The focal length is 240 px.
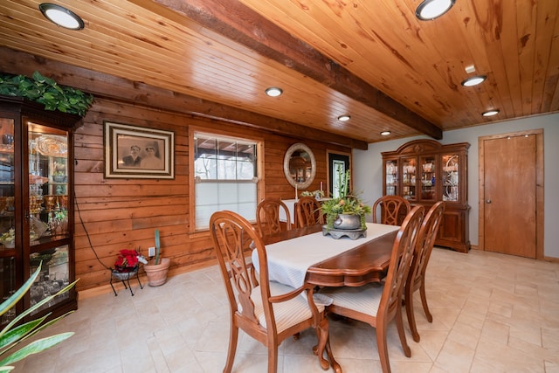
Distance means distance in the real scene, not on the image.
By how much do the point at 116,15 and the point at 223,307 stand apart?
2.48 meters

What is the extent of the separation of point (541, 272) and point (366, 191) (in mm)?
3144

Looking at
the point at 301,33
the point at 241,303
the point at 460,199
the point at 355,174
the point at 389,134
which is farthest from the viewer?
the point at 355,174

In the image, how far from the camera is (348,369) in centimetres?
160

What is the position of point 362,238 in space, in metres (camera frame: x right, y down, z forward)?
(0.72, 0.45, 2.08)

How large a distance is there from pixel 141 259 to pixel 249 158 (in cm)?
215

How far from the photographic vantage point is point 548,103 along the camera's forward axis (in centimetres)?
318

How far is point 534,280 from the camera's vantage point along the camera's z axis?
9.42 ft

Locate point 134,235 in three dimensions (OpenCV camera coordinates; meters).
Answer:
(-1.75, 0.59, 2.90)

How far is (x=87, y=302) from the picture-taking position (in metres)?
2.47

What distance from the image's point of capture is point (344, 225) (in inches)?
82.1

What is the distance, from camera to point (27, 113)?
195 cm

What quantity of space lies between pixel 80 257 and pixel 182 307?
1.25 meters

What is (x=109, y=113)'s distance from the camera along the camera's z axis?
2.72 metres

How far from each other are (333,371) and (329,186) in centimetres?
406

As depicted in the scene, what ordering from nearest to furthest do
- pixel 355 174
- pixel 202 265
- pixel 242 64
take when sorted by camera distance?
pixel 242 64 < pixel 202 265 < pixel 355 174

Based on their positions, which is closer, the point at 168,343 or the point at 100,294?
the point at 168,343

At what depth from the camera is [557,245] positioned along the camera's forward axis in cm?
354

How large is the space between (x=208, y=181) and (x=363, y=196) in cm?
388

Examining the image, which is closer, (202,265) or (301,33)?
(301,33)

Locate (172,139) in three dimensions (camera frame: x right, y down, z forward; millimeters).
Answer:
(-1403, -618, 3160)

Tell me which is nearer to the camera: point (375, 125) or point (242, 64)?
point (242, 64)

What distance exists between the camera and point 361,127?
4344mm
